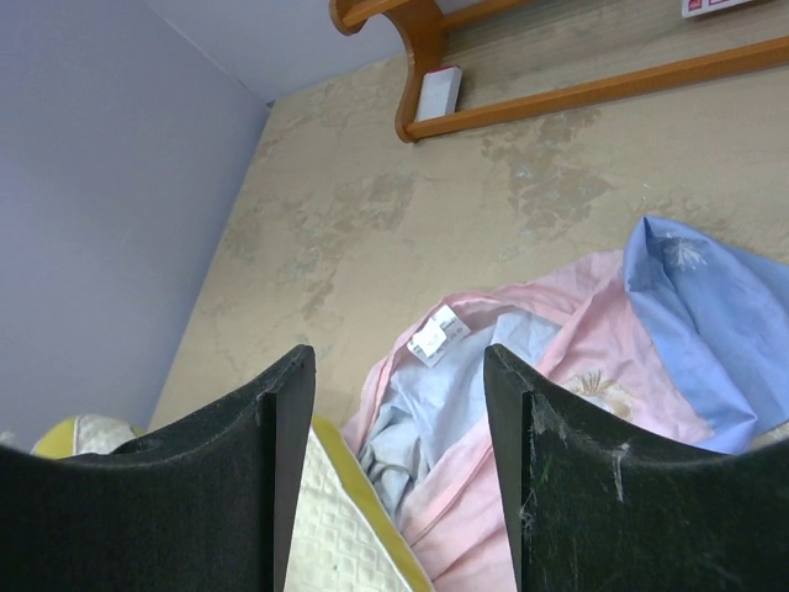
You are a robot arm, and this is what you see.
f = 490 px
<question>Which direction, right or left as seen in the image, should the white tag at (434,334) be nudged to get it farther from the pillowcase?</question>
<answer>left</answer>
<question>If I flick the pillowcase sideways toward whichever left-or-right border of the image is closest, does it go left or right?</question>
<answer>right</answer>
